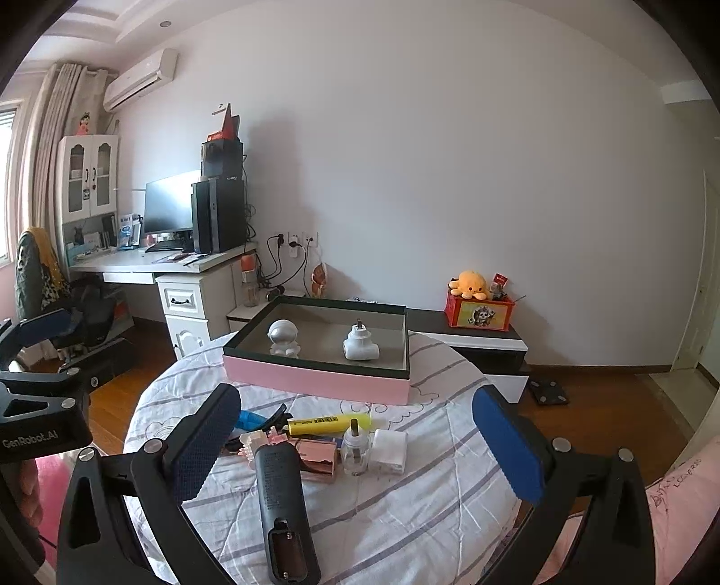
- Between the spot at pixel (570, 329) and the spot at pixel (315, 75), what's the distance?
A. 8.78 meters
B. 17.52 meters
C. 2.21 meters
D. 4.40 meters
- C
- Does the spot at pixel (352, 141) sit beyond the 0.6 meters mark from the camera?
A. Yes
B. No
- A
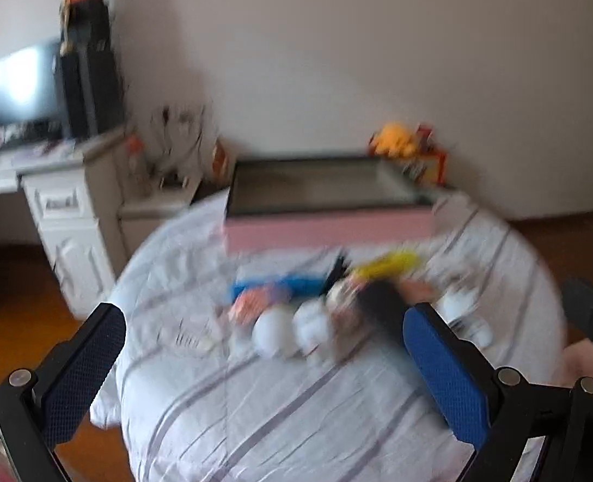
- Between the spot at pixel (334, 356) and the spot at pixel (95, 237), what's the distance?
A. 2.13 meters
B. 0.28 meters
C. 0.56 meters
D. 1.09 meters
- D
- Does the spot at pixel (334, 356) sit beyond the 0.67 meters mark from the camera?
A. Yes
B. No
- B
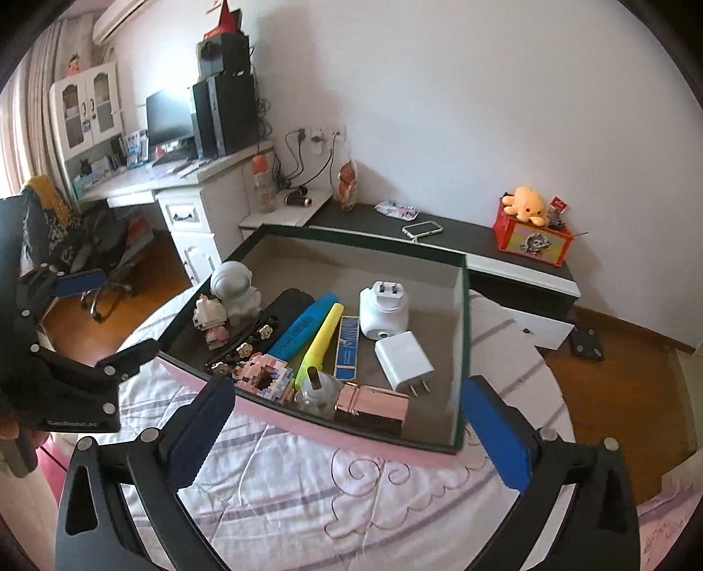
- Between the spot at pixel (289, 424) and the spot at pixel (150, 347), what's the distance?
A. 0.12 meters
B. 0.20 meters
- A
- Does the spot at pixel (289, 424) sit beyond the 0.5 meters mark from the camera?
A. No
B. Yes
- A
